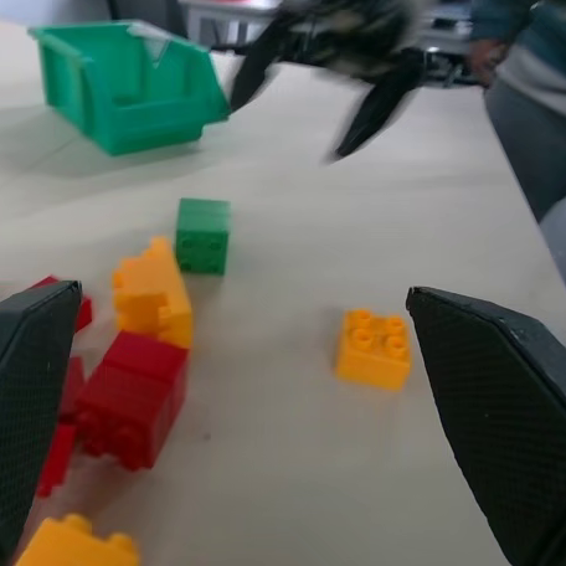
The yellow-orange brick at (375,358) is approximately 3 centimetres in width.
